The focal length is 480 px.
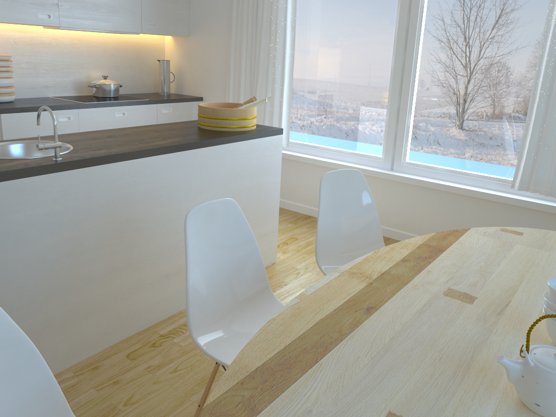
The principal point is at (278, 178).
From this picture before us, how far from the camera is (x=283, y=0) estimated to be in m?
4.14

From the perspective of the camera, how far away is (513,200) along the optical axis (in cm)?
330

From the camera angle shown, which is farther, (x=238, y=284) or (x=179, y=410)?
(x=179, y=410)

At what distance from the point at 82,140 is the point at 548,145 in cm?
278

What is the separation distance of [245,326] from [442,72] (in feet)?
8.60

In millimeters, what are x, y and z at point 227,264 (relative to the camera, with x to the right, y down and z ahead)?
(-187, 317, 1774)

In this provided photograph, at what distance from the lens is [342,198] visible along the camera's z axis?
2317 mm

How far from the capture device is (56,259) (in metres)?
2.03

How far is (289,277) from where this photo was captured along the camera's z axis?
316cm

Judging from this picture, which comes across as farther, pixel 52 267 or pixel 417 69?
pixel 417 69

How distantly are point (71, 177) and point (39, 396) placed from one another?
108 cm

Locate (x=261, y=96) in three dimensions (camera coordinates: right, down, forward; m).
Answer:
(-0.15, -0.74, 4.38)

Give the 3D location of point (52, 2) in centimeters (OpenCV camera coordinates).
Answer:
(-177, -138, 378)

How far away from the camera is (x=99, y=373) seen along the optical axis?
2.15m

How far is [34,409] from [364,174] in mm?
3175

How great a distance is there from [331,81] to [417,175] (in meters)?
1.10

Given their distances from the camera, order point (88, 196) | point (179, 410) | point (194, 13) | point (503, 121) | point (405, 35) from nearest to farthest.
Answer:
point (179, 410), point (88, 196), point (503, 121), point (405, 35), point (194, 13)

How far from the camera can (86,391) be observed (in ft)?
6.68

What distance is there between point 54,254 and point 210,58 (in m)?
3.21

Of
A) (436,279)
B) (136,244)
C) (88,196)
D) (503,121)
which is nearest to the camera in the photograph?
(436,279)

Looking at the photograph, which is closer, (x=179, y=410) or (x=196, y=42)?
(x=179, y=410)

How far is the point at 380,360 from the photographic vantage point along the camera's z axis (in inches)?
45.1

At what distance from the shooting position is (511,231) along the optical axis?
2.09 meters
